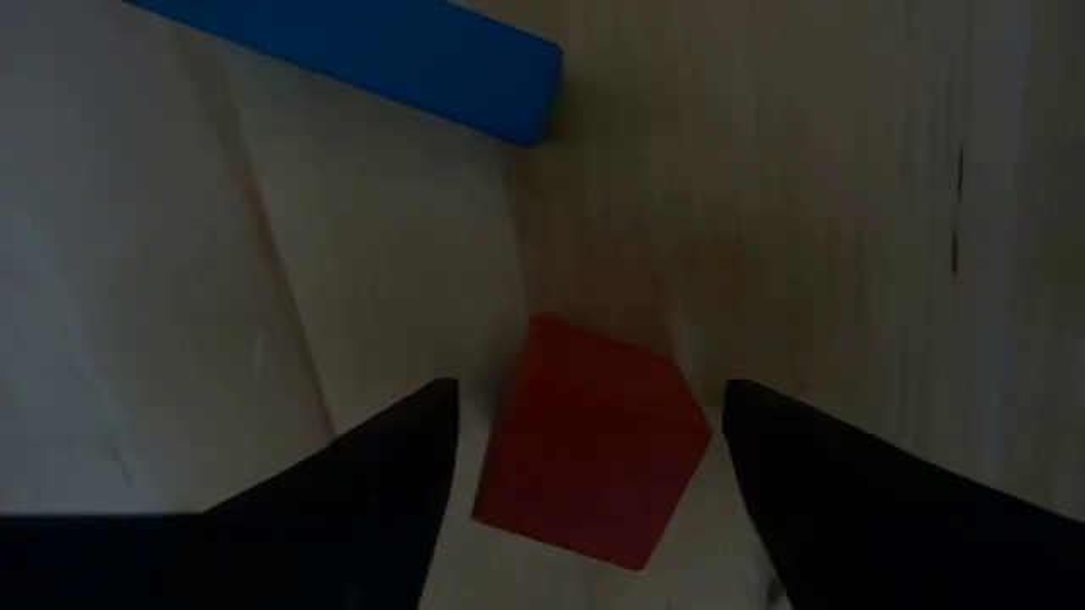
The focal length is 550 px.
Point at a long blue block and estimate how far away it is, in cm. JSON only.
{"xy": [428, 53], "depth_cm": 7.0}
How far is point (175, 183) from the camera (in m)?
0.104
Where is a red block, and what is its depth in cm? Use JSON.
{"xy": [600, 438], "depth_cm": 8.5}
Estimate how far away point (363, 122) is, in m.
0.100
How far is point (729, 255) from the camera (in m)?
0.106
